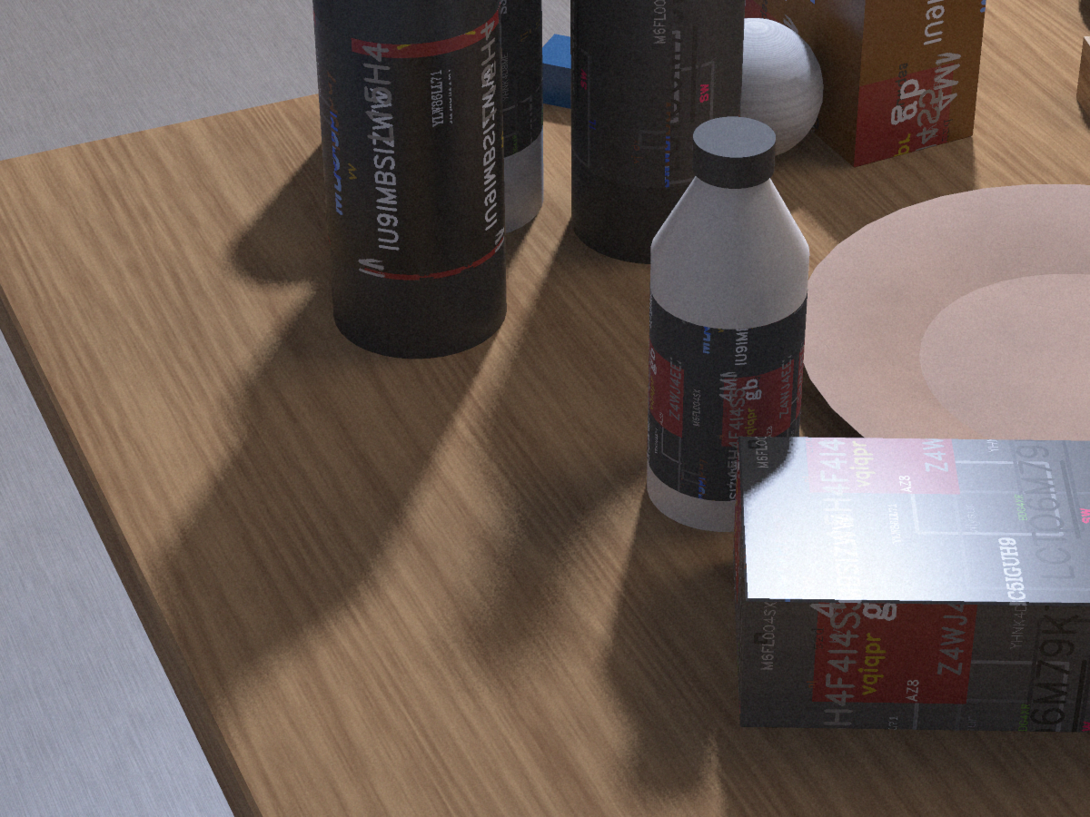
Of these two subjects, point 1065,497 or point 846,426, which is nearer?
point 1065,497

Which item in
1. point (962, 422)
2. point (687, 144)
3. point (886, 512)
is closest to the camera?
point (886, 512)

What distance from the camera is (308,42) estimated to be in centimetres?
309.4

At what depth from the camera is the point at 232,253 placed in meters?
1.185

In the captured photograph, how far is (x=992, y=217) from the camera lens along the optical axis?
1.177 meters

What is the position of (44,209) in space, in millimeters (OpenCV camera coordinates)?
(-233, -93, 1218)

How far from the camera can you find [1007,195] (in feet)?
3.890

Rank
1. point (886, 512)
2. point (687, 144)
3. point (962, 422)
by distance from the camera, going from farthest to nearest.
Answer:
point (687, 144)
point (962, 422)
point (886, 512)

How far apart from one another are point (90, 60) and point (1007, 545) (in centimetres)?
230.4

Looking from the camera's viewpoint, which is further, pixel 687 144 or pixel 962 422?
pixel 687 144

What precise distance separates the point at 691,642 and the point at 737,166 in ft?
0.576

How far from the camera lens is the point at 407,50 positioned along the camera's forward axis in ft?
3.375

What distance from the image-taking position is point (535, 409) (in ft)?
3.554

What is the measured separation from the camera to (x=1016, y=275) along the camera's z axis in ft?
3.792

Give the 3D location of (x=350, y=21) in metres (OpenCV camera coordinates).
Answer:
(-0.077, -0.152, 1.028)

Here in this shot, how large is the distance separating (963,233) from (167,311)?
355 millimetres

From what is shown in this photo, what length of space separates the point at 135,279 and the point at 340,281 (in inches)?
4.34

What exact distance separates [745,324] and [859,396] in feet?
0.392

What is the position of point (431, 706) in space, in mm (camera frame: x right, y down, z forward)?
(-40, 107, 935)

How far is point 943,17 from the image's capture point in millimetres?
1217

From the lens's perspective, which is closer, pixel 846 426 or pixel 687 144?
pixel 846 426

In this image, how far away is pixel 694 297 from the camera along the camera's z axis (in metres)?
0.957

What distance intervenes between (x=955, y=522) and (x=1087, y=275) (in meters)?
0.270
